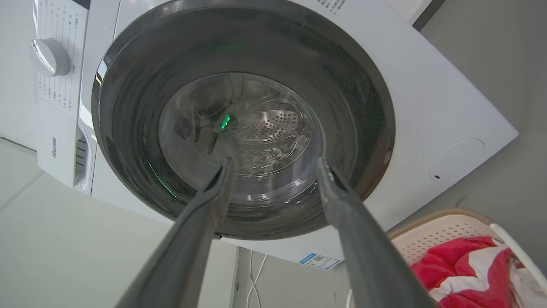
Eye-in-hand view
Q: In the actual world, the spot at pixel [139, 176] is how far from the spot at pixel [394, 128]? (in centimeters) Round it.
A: 45 centimeters
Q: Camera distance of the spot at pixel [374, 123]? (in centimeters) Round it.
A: 31 centimeters
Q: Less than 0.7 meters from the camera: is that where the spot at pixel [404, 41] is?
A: yes
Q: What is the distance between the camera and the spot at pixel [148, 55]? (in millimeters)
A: 270 millimeters
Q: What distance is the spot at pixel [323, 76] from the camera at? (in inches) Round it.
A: 11 inches
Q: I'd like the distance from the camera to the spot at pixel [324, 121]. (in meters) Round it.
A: 0.34 meters
